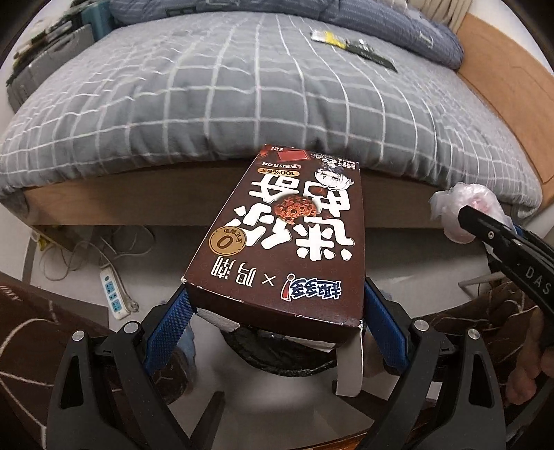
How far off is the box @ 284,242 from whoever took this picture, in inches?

Close to 4.5 inches.

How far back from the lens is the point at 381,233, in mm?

Approximately 727 millimeters.

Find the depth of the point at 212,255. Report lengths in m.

That's 0.107 meters.

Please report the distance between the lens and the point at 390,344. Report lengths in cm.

Roughly 6.9 centimeters.

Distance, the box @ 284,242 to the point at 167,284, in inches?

It's about 23.2 inches.

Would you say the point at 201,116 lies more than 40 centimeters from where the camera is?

No.

